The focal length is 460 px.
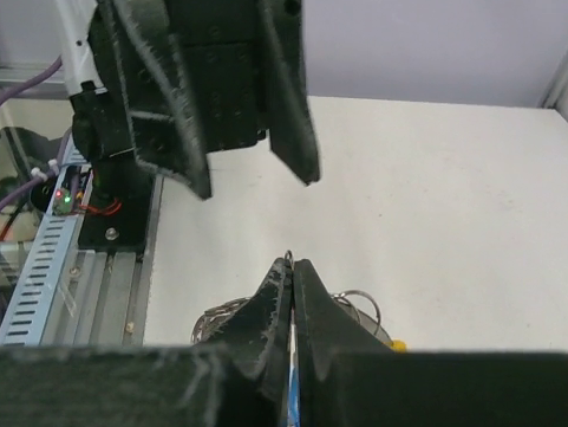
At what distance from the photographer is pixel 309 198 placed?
59.3cm

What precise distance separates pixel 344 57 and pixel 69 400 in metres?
0.83

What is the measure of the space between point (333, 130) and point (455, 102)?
0.32 meters

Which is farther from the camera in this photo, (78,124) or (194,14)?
(78,124)

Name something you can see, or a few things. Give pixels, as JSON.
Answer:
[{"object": "ring", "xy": [364, 301]}, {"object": "blue tag", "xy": [294, 392]}]

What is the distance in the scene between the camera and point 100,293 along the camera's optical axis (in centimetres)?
46.0

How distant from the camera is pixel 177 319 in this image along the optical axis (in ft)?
1.46

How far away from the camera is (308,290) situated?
0.11 meters

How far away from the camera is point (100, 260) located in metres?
0.49

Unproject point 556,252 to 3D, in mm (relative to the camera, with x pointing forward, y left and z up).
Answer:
(567, -345, -49)

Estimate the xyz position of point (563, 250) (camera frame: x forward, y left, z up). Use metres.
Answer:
(0.572, -0.358, -0.047)

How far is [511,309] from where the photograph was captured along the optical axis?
49.4 centimetres

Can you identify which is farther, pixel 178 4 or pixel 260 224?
pixel 260 224

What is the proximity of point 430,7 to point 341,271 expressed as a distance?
0.51 meters

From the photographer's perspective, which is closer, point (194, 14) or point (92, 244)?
point (194, 14)

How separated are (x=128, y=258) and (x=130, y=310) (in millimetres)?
67

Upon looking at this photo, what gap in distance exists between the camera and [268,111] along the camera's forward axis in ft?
0.69

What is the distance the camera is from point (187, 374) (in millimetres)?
33
